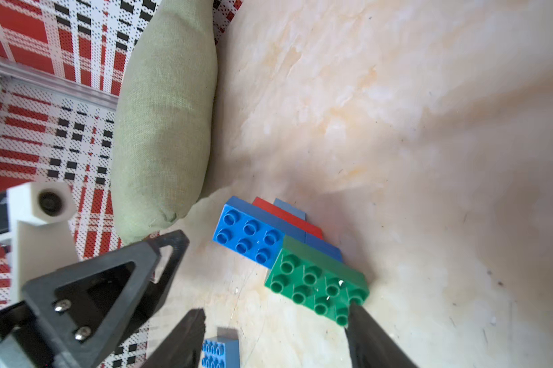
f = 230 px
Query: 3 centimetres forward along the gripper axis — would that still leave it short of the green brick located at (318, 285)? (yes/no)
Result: yes
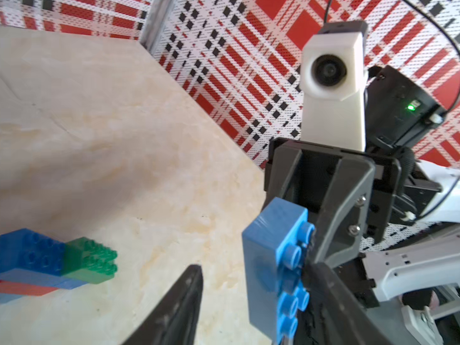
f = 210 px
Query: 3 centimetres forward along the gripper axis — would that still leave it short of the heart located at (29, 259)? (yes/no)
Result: yes
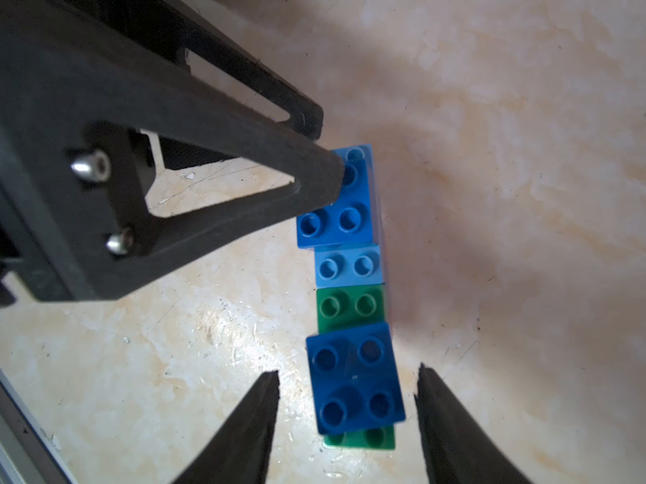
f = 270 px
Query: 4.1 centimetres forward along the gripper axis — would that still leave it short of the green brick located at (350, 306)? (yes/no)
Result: no
